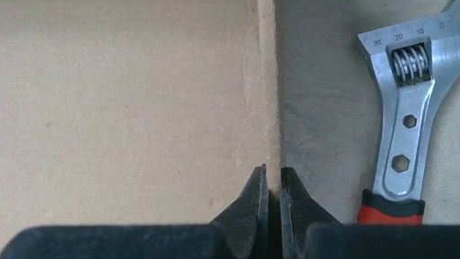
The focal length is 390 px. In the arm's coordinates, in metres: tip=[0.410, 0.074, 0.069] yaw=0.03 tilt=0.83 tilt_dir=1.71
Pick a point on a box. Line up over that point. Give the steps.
Box: pixel (87, 90)
Spot straight below the gripper: (289, 147)
Offset right in the picture ≈ -0.100 m
Offset up in the picture ≈ 0.029 m
Picture right, in the arm's axes = (cos(yaw), sin(yaw)) = (cos(0.03), sin(0.03)) = (1.000, 0.030)
Picture up, in the arm's axes = (-sin(yaw), cos(yaw)) = (-0.030, 1.000)
Move = offset right × picture right + offset up × picture up = -0.100 × (1.000, 0.030) + 0.029 × (-0.030, 1.000) = (-0.101, 0.026) m
Target = tip + move = (0.410, 0.074) + (-0.101, 0.026) = (0.309, 0.100) m
Length of the move = √((-0.101)² + 0.026²) = 0.104 m
Lined up already (within 0.02 m)? 0.104 ≥ 0.02, so no
